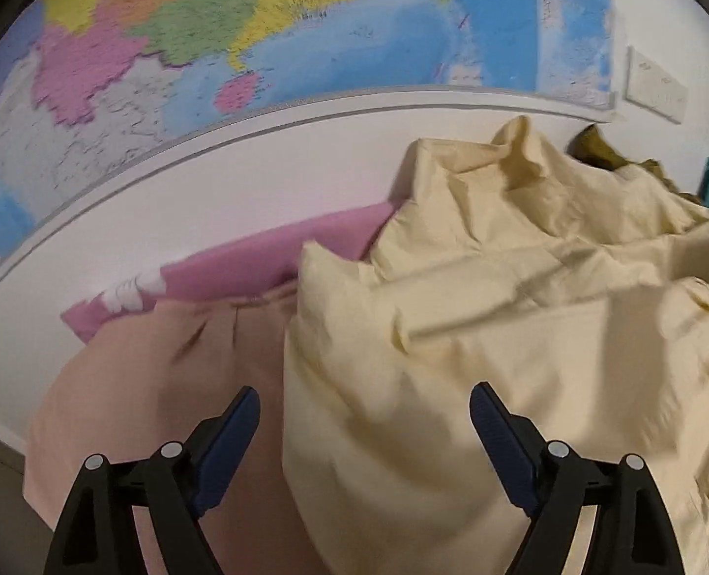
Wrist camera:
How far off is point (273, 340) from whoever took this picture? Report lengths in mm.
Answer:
205
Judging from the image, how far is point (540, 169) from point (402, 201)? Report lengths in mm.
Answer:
145
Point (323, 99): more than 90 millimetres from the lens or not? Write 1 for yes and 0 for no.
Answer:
1
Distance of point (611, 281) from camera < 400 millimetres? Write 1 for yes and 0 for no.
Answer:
1
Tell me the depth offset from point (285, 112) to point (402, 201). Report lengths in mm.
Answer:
81
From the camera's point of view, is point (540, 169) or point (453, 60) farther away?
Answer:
point (540, 169)
